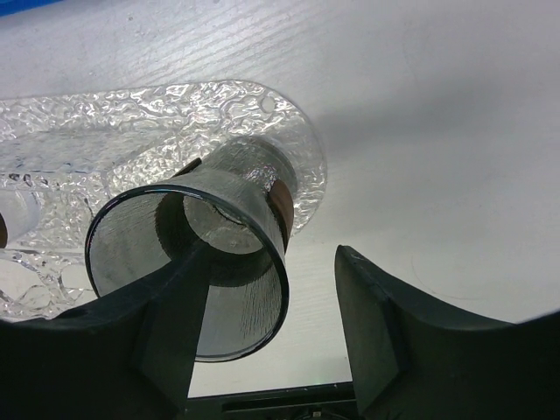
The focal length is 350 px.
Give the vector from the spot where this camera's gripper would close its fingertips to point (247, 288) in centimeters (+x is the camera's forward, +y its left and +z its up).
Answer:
(2.4, 1.3, -2.1)

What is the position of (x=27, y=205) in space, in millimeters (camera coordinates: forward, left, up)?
(248, 183, 3)

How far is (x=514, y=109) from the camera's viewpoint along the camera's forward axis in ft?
0.626

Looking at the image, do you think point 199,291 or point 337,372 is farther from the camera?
point 337,372

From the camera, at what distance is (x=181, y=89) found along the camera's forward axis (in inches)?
8.40

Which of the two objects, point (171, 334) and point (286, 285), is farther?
point (286, 285)

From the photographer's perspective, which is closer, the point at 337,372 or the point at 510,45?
the point at 510,45

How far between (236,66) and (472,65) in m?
0.131

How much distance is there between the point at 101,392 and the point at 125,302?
0.95 inches

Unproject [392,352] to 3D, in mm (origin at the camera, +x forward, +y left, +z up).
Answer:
(78, -26, -33)

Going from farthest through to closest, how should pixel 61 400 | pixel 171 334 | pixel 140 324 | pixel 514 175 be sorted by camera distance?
pixel 514 175 → pixel 171 334 → pixel 140 324 → pixel 61 400

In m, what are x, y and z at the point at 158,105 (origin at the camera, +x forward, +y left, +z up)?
(0.220, 0.076, 0.066)

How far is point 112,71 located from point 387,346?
0.728ft

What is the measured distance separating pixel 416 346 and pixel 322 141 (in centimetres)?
16.4

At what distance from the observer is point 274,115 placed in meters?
0.211

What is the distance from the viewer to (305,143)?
0.707 feet

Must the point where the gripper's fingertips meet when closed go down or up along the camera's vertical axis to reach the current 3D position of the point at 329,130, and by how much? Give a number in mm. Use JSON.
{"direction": "up", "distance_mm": 66}

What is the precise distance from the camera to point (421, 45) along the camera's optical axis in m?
0.185

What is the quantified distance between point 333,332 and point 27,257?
0.868ft

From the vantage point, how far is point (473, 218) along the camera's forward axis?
22.1 cm

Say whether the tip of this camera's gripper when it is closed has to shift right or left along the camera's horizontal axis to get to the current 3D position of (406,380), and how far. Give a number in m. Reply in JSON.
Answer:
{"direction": "right", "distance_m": 0.029}

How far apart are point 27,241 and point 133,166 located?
0.130 m

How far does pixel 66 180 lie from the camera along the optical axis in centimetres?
15.7

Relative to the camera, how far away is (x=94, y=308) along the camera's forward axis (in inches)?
3.11

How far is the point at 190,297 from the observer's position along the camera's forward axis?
11.7 cm

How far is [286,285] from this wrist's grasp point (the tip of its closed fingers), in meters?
0.027

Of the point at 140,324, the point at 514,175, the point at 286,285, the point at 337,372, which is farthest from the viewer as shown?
the point at 337,372
